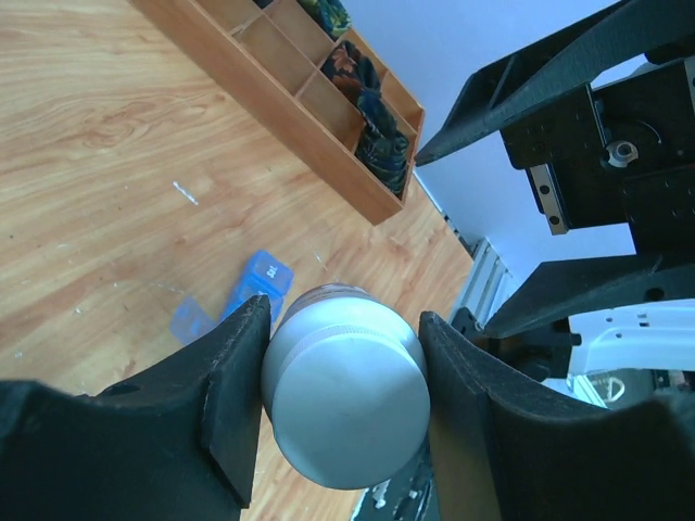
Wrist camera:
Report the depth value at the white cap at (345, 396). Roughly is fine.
0.10 m.
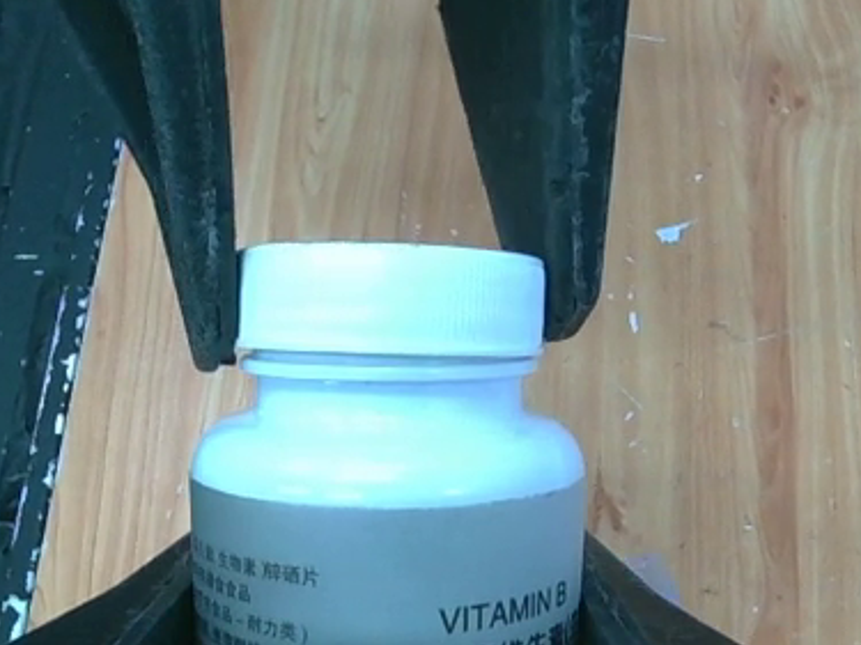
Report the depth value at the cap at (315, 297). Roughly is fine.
0.10 m.
